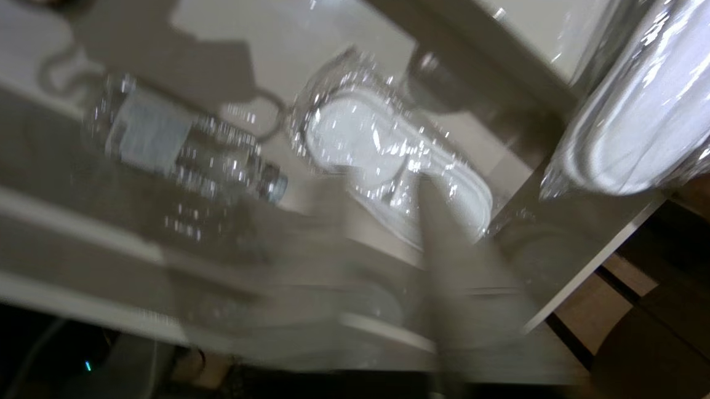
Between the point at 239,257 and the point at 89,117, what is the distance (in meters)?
0.203

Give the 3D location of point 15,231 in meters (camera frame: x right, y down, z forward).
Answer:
(-0.222, 0.021, 0.250)

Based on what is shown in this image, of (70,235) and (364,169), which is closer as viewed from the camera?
(70,235)

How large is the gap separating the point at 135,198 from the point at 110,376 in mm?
559

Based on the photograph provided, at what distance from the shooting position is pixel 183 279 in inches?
11.90

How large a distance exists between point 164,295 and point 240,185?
146 mm

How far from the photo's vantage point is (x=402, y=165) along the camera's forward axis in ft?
1.513

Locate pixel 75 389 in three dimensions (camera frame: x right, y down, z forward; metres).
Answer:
(-0.502, 0.342, 0.688)

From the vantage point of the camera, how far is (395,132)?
0.448m

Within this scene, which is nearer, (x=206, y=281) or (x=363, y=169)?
(x=206, y=281)

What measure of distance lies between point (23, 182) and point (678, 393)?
2.801ft

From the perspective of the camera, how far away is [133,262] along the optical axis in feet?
0.940

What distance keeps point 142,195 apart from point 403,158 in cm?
27.4

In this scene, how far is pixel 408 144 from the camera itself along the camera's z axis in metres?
0.456

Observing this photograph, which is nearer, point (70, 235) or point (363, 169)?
point (70, 235)

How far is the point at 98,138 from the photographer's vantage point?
1.166 ft

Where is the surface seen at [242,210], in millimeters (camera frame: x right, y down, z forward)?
(-116, 12, 406)

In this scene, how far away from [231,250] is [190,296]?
70 millimetres

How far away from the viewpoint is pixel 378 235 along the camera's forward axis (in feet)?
1.581

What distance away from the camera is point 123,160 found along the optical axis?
34.5 centimetres

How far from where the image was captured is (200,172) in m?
0.370
